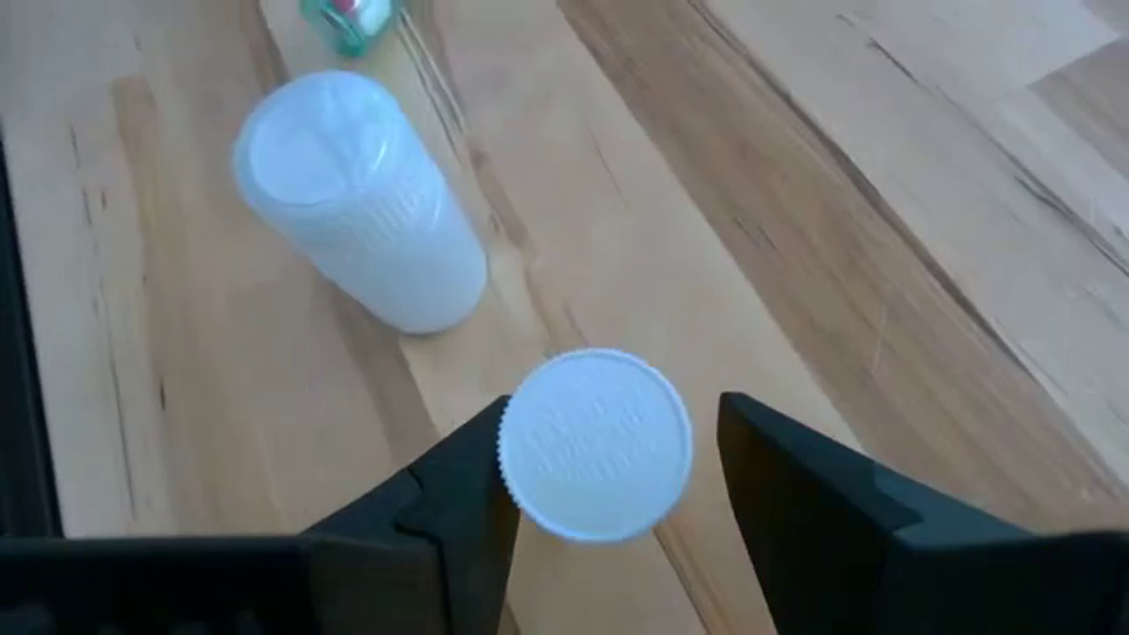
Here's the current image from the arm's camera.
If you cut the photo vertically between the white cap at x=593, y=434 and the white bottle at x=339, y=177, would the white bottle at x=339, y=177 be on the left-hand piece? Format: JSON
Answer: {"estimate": "yes"}
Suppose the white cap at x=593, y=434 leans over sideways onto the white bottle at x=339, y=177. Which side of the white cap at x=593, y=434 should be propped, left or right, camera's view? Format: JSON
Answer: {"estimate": "left"}
